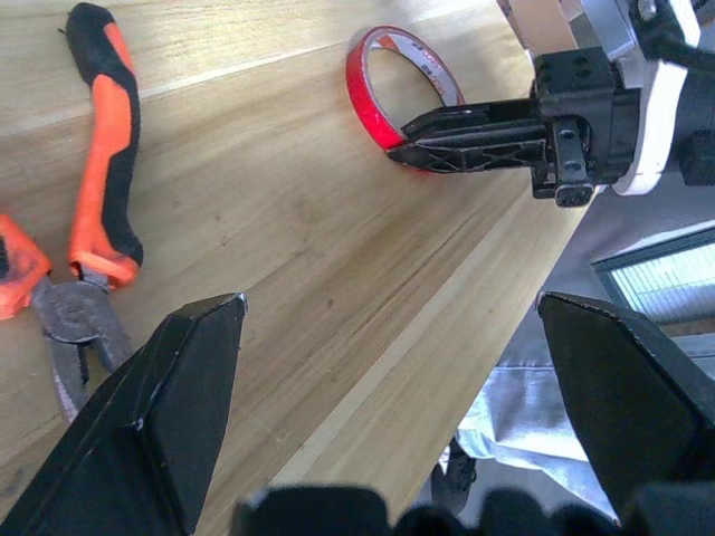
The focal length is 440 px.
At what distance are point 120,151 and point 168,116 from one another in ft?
0.12

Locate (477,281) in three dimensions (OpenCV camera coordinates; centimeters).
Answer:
(6.8, 0.7, 24.9)

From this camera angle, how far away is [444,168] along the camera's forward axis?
0.23 metres

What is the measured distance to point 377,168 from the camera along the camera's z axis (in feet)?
0.74

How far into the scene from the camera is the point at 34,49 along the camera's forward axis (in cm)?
14.0

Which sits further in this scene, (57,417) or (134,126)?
(134,126)

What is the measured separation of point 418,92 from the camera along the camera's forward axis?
0.894ft

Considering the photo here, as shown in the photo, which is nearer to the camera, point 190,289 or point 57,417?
point 57,417

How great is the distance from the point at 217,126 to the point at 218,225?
43 millimetres

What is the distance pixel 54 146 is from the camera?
0.14m

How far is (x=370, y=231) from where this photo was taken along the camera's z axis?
0.21 meters

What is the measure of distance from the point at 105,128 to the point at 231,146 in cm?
5.0

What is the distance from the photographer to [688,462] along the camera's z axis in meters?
0.06

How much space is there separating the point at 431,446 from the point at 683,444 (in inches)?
5.63

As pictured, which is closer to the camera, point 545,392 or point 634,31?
point 634,31

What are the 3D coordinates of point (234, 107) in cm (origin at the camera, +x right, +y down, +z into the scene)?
(-5.1, -6.8, 18.2)

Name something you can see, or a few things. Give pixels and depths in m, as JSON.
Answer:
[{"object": "pliers", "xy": [102, 211], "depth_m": 0.125}]

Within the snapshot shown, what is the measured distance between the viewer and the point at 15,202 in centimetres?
12.5
